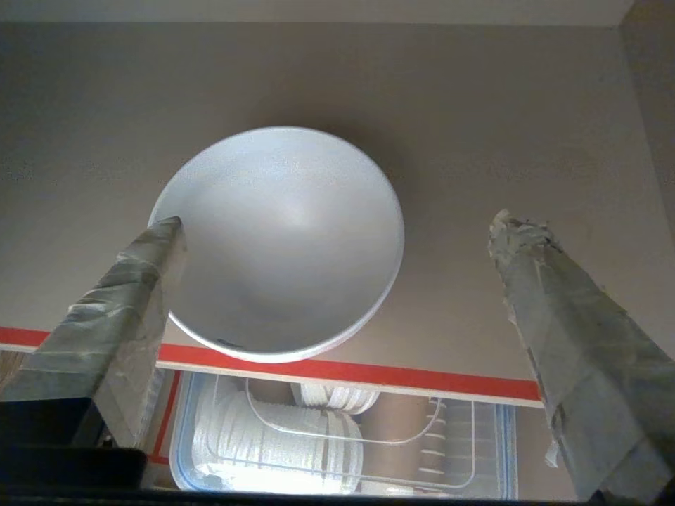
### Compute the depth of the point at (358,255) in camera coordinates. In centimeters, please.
23.5 centimeters.

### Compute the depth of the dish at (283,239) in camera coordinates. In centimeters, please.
25.8 centimeters.

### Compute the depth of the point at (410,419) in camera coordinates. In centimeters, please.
43.3 centimeters.

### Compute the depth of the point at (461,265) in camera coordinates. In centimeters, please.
26.7 centimeters.

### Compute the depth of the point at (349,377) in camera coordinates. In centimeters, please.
23.6 centimeters.

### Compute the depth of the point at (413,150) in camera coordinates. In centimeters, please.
30.7 centimeters.

